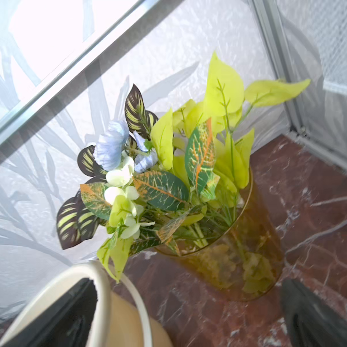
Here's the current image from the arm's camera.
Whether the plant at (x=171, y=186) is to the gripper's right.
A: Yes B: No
B: No
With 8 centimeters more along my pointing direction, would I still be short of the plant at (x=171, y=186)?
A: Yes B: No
A: Yes
